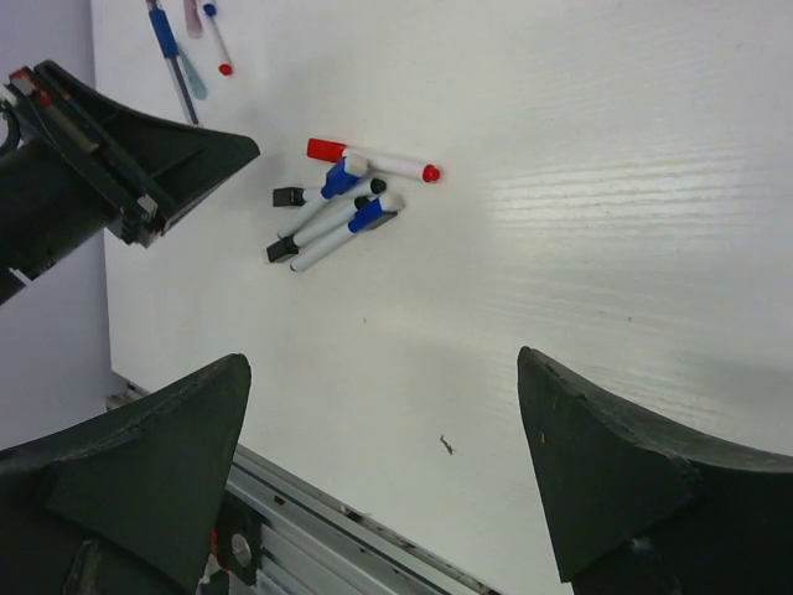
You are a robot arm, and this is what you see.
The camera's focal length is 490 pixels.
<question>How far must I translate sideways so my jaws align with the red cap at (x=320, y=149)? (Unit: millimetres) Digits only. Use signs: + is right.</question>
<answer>-44</answer>
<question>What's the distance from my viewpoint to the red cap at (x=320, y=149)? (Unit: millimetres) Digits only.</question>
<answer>313</answer>
